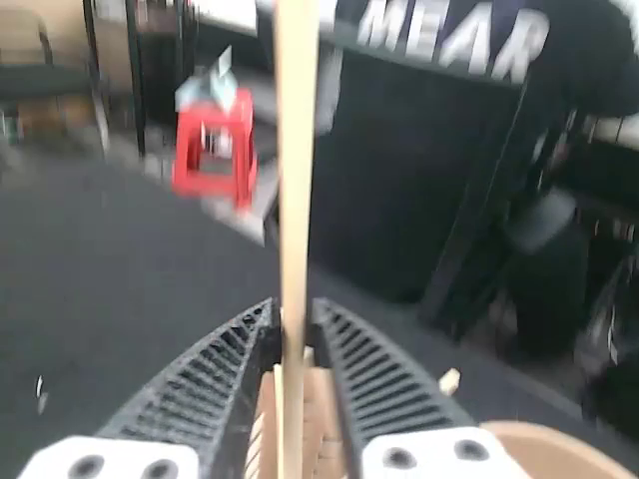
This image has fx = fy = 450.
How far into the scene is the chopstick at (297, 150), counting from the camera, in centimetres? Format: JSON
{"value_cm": 10.0}

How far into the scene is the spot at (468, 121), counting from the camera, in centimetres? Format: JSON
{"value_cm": 58.2}

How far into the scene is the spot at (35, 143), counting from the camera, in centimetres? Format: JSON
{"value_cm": 164.3}

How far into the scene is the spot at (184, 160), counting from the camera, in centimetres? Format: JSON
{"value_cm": 145.3}

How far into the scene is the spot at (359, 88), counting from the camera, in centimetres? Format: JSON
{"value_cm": 63.2}

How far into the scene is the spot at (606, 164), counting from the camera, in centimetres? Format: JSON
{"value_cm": 120.2}

